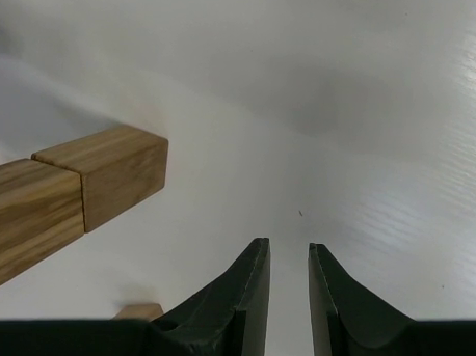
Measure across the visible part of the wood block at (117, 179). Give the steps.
Real size ~ 3.9 cm
Edges: (91, 135), (133, 206)
Size in the image = sqrt((133 - 91)**2 + (206 - 135)**2) = 82 px
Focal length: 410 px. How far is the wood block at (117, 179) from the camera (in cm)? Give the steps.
Depth = focal length * real size / size in the image = 410 * 3.9 / 82 = 19.5 cm
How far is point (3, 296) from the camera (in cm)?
31.4
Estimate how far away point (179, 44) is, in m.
0.195
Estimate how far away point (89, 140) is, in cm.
19.4
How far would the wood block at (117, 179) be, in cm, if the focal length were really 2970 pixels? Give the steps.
Depth = focal length * real size / size in the image = 2970 * 3.9 / 82 = 141.3 cm
